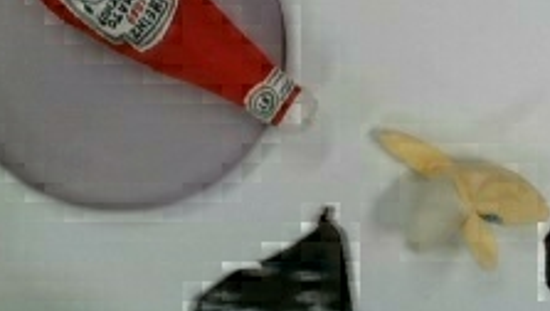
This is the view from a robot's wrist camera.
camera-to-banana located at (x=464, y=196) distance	56.8 cm
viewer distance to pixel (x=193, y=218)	57.8 cm
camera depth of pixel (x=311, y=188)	57.6 cm
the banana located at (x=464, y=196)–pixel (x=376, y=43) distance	13.3 cm
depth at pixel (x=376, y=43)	57.2 cm
